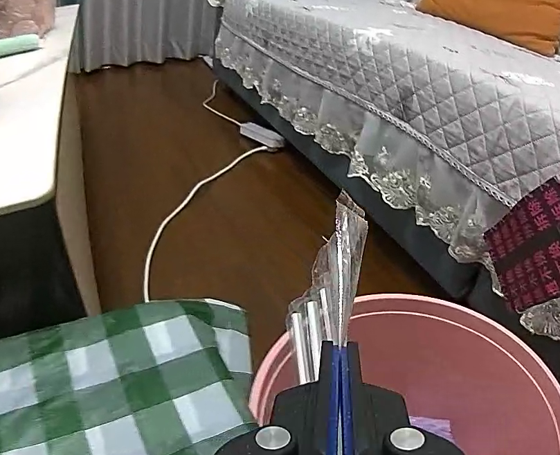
Distance from camera: which is greater, the point at (21,199) or the point at (158,32)?
Answer:
the point at (158,32)
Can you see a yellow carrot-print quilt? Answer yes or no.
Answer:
no
Give the pixel coordinates of the checked bench. If it isn't there, say 'None'.
Answer:
(97,384)
